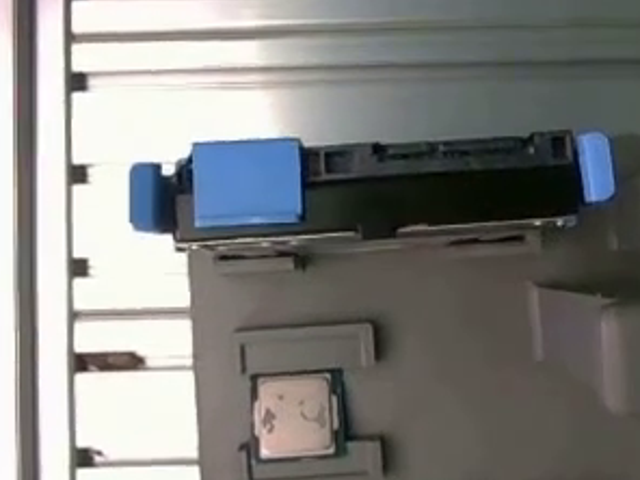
> Do you have the grey fixture plate in sight? Answer in JSON.
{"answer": true}
> Find the disk and give the pixel. Answer in JSON.
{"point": [370, 191]}
> Compute the depth of the small processor chip in camera coordinates. Report lengths in mm. Answer in JSON.
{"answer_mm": 342}
